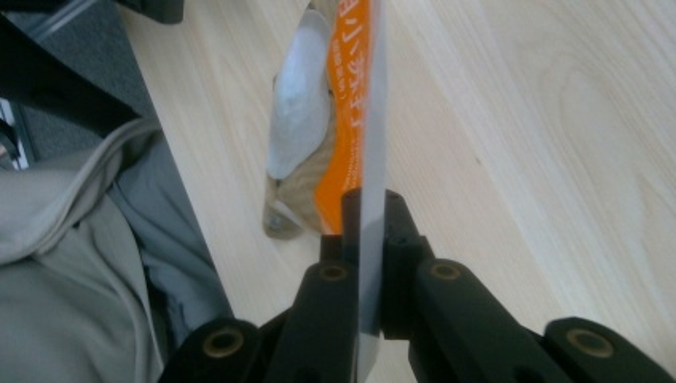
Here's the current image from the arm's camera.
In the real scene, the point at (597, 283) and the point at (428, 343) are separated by 7.1 inches, point to point.
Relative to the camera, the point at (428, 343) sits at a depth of 2.6 inches.
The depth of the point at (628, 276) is 7.4 inches.
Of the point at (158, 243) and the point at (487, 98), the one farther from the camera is the point at (158, 243).
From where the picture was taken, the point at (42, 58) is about 12.5 inches away.
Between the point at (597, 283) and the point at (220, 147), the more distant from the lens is the point at (220, 147).
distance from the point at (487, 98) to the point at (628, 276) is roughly 5.0 inches
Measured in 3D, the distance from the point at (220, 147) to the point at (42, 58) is 8.6 inches.
